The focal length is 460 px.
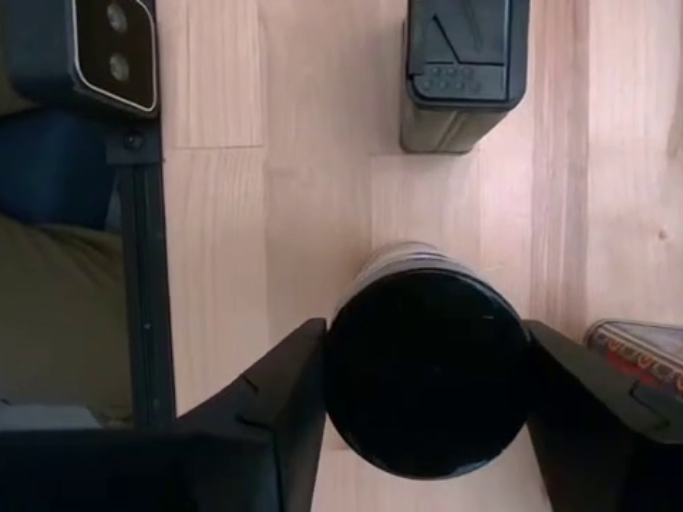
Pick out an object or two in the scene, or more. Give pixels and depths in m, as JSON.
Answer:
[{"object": "black-lidded jar", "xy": [426, 373], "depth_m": 0.089}]

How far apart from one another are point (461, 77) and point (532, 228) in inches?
3.93

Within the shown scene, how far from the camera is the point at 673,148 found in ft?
0.599

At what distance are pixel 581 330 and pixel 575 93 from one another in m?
0.102

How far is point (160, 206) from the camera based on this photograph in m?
0.210

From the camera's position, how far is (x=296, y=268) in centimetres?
20.5

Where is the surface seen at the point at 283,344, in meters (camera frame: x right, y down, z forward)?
(-0.011, 0.017, 0.089)

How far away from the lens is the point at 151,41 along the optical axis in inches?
7.64

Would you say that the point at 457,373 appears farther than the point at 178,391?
No

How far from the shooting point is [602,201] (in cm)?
18.8

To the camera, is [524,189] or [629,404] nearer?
[629,404]

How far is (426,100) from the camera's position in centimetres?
11.6

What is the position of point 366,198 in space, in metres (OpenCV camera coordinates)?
(0.011, -0.025, 0.199)

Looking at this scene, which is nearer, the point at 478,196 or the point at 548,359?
the point at 548,359

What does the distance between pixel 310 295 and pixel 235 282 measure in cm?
3.4

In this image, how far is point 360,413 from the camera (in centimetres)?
9.1

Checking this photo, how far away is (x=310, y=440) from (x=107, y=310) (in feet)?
1.253

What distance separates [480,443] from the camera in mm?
89
